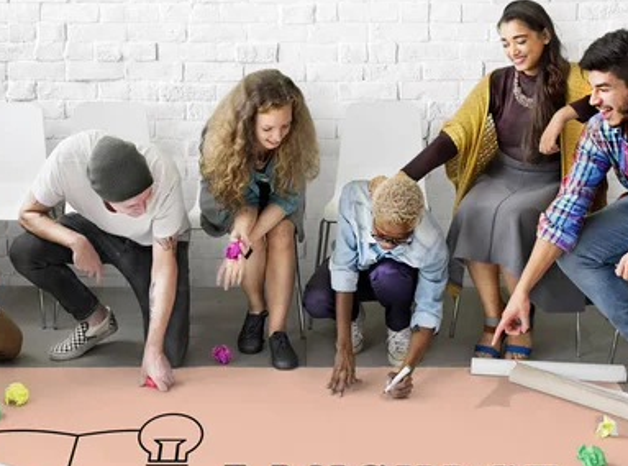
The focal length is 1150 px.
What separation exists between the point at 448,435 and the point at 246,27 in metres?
1.97

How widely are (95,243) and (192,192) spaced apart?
2.76 feet

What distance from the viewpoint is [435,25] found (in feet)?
15.1

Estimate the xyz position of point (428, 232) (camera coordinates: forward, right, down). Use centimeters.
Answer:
(374, 37, 0)

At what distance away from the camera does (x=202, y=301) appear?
460 cm

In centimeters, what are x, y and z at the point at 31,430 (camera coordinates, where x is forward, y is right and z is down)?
(334, -82, 58)

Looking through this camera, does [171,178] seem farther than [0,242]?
No

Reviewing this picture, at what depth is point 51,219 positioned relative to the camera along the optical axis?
13.0ft

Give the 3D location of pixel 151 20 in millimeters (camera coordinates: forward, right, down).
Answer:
(4570, -644, -841)

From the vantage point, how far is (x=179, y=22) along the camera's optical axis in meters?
4.57

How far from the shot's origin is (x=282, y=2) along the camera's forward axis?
4.56 metres

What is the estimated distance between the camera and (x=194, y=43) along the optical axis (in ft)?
15.1

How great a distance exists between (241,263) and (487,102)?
107 centimetres

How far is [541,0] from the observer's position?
456 centimetres

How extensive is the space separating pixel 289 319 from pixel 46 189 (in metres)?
1.10

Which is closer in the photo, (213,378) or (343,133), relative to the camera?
(213,378)

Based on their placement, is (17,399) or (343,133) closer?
(17,399)

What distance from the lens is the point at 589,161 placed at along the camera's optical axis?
363 cm

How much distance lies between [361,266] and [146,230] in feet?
2.36

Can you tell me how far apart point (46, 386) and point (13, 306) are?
90cm

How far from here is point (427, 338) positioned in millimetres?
3624
